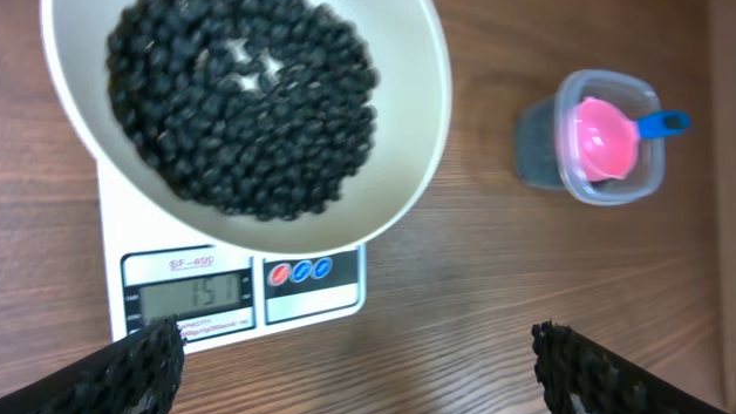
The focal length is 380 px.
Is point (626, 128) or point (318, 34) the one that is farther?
point (626, 128)

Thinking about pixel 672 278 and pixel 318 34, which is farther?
pixel 672 278

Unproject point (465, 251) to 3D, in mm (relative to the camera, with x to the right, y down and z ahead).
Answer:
(88, 40, 343)

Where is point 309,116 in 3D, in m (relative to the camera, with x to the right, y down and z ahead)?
(-0.032, -0.050, 0.213)

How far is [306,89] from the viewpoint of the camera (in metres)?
0.215

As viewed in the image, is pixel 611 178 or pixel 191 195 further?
pixel 611 178

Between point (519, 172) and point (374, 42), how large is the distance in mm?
224

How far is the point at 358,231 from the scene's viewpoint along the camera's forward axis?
17.7 cm

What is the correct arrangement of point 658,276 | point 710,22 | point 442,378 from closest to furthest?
point 442,378
point 658,276
point 710,22

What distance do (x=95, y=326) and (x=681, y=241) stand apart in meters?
0.720

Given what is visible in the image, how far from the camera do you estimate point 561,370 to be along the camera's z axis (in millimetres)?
89

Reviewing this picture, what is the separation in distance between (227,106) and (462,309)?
25.7cm

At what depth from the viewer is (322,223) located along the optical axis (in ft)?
0.646

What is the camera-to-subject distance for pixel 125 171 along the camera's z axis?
0.134 m

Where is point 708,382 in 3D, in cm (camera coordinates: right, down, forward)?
(54.8, 28.3, 60.5)

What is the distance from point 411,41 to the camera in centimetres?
20.7

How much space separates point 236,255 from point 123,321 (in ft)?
0.213

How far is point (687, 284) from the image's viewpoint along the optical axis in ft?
1.881

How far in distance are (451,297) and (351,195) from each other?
168mm

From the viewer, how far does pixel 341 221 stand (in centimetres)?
19.3

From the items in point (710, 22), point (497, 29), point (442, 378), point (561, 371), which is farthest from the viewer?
point (710, 22)

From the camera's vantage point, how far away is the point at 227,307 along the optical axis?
0.733ft

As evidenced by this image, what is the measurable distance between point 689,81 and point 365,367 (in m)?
0.682
